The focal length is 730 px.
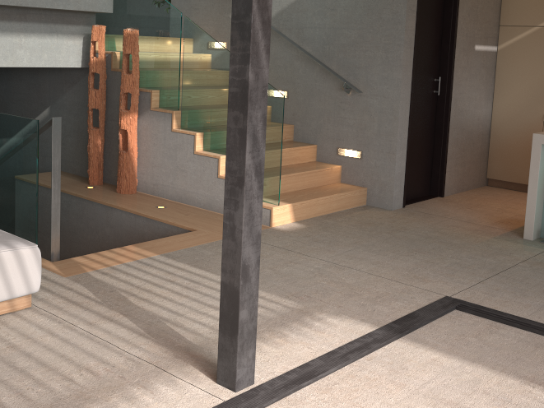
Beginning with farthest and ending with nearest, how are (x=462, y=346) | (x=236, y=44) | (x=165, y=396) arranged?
(x=462, y=346) → (x=165, y=396) → (x=236, y=44)

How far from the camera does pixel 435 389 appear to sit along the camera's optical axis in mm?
3497

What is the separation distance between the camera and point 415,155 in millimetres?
7485

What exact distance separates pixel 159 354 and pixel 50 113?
207 inches

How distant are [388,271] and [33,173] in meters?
2.51

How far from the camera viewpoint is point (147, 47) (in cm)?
709

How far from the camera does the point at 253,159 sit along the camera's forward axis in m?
3.13

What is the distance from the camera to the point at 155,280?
15.5 ft

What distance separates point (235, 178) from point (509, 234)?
3907 mm

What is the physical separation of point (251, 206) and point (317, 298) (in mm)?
1544

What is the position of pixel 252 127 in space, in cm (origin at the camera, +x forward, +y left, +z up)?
(308, 8, 32)

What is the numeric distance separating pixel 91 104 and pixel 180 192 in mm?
1387

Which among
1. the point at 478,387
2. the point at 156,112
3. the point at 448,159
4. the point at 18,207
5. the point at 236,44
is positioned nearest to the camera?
the point at 236,44

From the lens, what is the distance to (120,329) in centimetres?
393

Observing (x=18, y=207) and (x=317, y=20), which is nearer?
(x=18, y=207)

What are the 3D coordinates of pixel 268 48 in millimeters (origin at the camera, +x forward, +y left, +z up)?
(3067, 14, 667)

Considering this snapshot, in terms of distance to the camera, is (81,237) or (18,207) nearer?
(18,207)

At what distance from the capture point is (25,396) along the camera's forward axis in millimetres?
3179

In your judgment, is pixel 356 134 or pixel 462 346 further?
pixel 356 134

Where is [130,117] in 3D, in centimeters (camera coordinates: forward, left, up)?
(702, 138, 84)

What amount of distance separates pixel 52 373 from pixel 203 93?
372 centimetres

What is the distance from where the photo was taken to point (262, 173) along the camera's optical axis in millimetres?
3183

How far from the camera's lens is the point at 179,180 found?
6.90m
